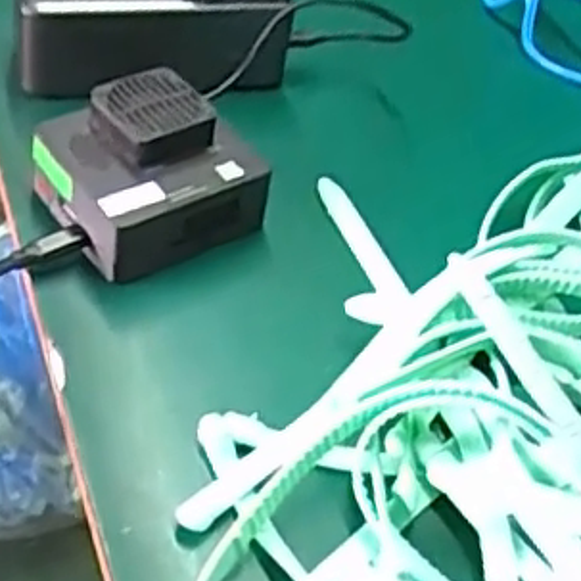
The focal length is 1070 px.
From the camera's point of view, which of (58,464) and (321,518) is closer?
(321,518)

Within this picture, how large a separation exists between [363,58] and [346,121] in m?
0.04

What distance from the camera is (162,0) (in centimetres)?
49.0

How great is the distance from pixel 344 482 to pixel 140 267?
11.8 centimetres

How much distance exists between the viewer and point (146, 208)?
1.353ft

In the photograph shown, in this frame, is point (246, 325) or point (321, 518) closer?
point (321, 518)

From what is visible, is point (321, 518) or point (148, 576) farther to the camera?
point (321, 518)

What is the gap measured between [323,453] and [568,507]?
8.1 cm

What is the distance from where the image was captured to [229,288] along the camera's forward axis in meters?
0.44

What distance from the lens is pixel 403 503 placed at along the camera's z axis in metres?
0.37

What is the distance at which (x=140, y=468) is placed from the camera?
36.8 cm

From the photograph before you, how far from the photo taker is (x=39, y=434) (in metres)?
1.03

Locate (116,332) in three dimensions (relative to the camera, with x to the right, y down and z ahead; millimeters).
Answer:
(-67, 16, 410)

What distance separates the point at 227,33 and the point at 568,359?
22.1cm

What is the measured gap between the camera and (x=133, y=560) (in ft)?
1.12

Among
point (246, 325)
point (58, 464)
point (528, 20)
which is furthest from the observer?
point (58, 464)

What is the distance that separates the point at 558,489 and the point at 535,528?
15 millimetres

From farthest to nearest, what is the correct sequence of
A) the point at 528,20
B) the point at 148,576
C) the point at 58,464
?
the point at 58,464 > the point at 528,20 > the point at 148,576

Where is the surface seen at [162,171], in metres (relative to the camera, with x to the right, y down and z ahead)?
(-0.052, -0.048, 0.432)

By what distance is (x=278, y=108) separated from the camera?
1.765 feet

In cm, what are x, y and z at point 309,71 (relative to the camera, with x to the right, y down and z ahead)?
(1.0, -11.2, 54.4)

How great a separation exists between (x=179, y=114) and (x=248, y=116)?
10.1cm

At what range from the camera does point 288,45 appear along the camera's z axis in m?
0.53
